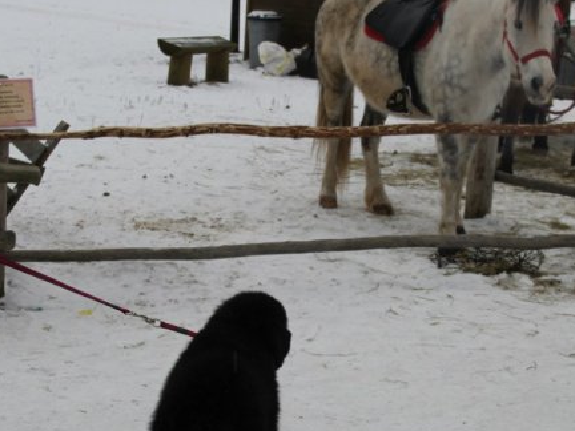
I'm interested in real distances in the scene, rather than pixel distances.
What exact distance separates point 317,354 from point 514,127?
219cm

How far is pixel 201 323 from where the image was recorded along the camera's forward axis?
5729mm

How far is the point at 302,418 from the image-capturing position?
451 centimetres

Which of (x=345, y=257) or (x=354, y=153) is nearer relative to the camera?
(x=345, y=257)

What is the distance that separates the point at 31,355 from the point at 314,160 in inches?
212

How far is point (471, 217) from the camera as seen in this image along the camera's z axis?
27.1 feet

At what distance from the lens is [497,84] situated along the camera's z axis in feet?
23.7

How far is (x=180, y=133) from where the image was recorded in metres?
5.99

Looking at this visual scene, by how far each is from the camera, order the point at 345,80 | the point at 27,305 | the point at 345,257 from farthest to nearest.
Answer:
the point at 345,80 → the point at 345,257 → the point at 27,305

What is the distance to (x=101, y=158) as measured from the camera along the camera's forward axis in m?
9.44

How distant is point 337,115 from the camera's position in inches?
347

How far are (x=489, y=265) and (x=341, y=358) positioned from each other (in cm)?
212

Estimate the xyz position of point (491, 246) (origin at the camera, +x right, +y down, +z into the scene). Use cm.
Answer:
(140, 21, 654)

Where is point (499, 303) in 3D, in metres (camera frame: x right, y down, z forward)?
(1.40, 0.58, 6.30)

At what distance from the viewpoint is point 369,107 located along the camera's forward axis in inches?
350

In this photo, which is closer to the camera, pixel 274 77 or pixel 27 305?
pixel 27 305

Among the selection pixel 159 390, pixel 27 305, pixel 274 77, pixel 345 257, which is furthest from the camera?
pixel 274 77

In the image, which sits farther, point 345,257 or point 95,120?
point 95,120

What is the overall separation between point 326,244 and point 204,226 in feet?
5.24

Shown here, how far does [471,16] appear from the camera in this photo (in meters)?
7.28

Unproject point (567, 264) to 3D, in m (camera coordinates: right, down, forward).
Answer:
(2.15, 0.37, 7.30)

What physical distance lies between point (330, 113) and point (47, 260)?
361cm

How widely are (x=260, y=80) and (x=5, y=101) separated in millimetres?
10286
